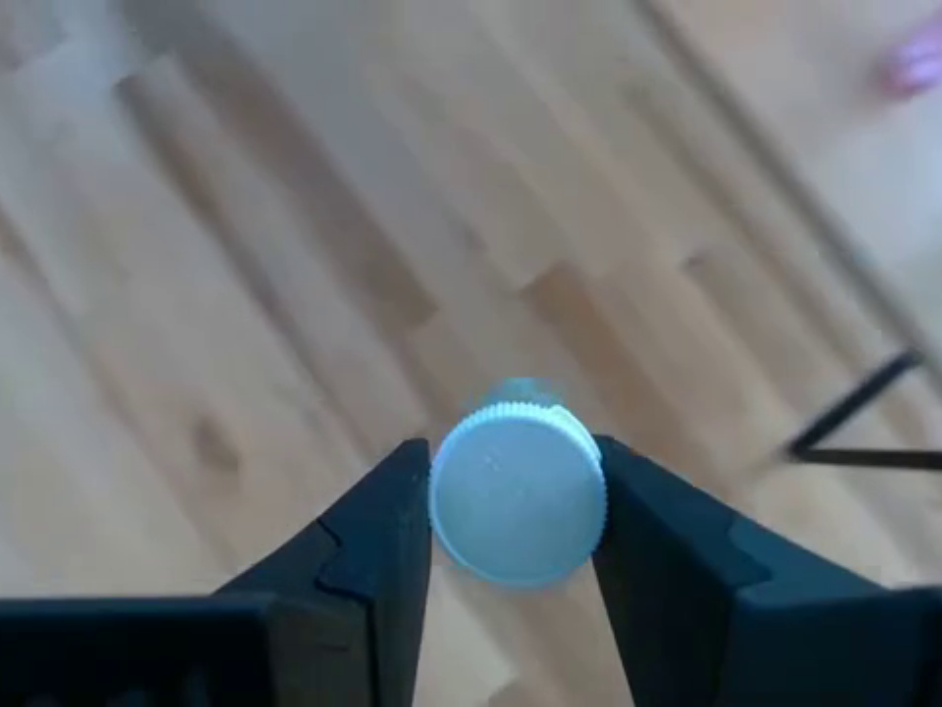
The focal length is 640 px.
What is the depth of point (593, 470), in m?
0.092
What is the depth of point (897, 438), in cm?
38.8
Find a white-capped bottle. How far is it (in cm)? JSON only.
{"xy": [515, 488], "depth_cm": 9.4}
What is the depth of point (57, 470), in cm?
35.1
